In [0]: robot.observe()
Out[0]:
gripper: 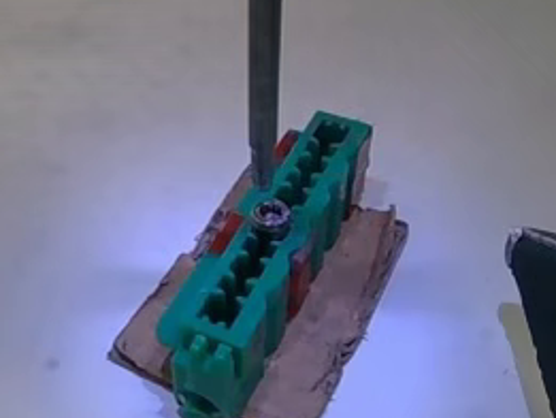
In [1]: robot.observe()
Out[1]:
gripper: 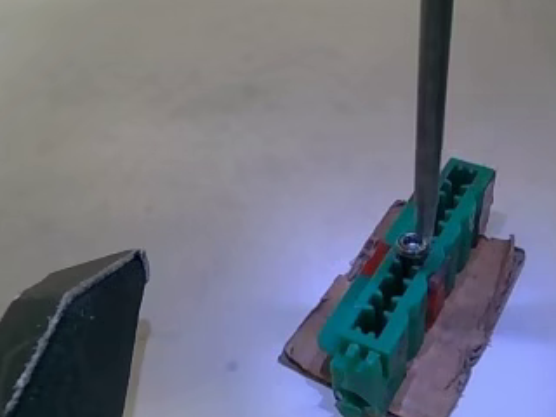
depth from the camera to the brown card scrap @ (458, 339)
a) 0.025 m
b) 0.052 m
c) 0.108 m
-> c)
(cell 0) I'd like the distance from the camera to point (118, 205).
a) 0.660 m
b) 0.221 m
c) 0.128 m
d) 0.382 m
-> c)
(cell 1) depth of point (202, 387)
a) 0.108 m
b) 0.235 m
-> a)
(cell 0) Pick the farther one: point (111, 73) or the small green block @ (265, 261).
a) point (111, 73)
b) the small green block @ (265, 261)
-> a)
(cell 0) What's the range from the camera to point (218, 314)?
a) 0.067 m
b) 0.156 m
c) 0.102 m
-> c)
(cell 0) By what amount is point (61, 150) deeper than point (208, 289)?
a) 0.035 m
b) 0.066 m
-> a)
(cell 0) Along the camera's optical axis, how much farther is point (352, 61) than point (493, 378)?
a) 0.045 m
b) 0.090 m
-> a)
